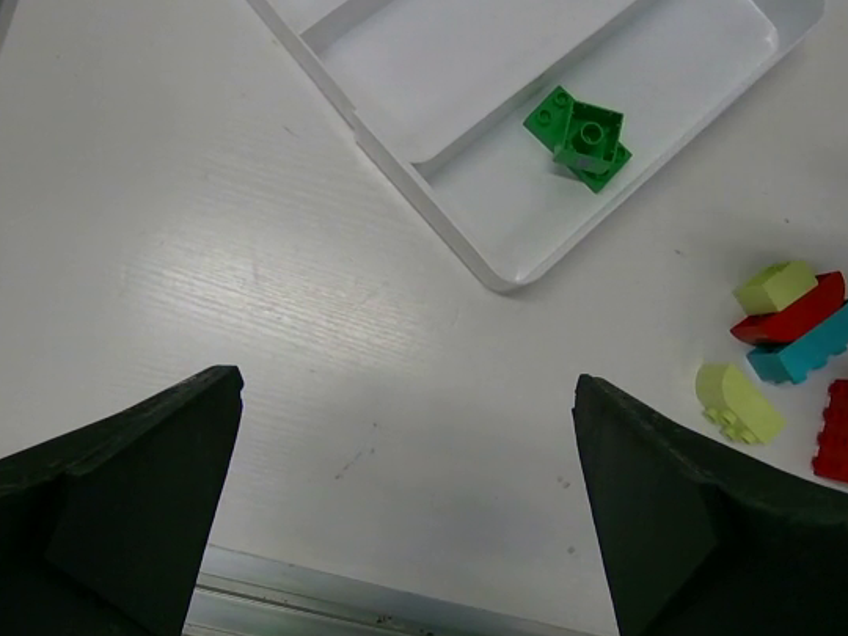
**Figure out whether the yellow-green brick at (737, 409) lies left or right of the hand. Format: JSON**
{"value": "right"}

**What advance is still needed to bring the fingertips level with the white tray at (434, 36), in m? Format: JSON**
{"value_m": 0.293}

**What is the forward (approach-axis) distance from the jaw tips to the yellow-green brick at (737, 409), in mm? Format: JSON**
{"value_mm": 102}

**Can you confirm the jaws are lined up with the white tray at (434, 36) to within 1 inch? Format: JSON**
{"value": false}

